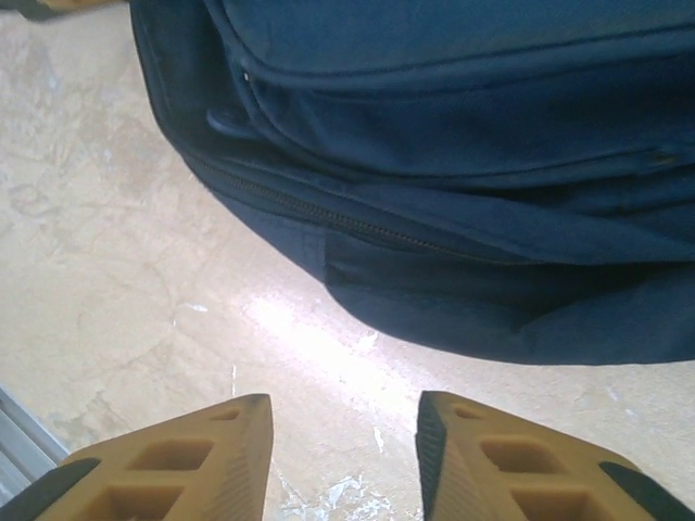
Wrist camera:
Question: Tell me the distance from the viewpoint to the spot at pixel (x=573, y=433). Measure in m.
Answer: 0.164 meters.

Question: For this image, determine the depth of the spot at pixel (x=51, y=217). Measure in m.
Answer: 0.271 meters.

Question: For this image, determine the depth of the spot at pixel (x=345, y=491). Measure in m.
Answer: 0.201 meters.

Question: Could you check which is nearer to the camera, the spot at pixel (x=569, y=399) or the spot at pixel (x=455, y=472)?
Answer: The spot at pixel (x=455, y=472).

Question: What is the distance between the spot at pixel (x=455, y=472) and the spot at pixel (x=569, y=399), measured point to point? Measure in m.
Answer: 0.119 meters.

Question: What is the depth value of the spot at pixel (x=522, y=381)? Measure in m.
Answer: 0.169 meters.

